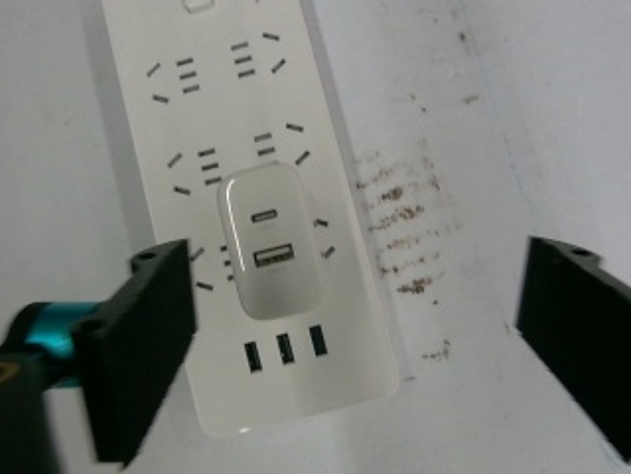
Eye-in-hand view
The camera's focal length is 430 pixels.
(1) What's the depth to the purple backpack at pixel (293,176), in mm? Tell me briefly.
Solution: The camera can't see the purple backpack from here.
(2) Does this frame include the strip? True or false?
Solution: true
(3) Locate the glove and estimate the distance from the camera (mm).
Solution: No glove in view, so I can't say.
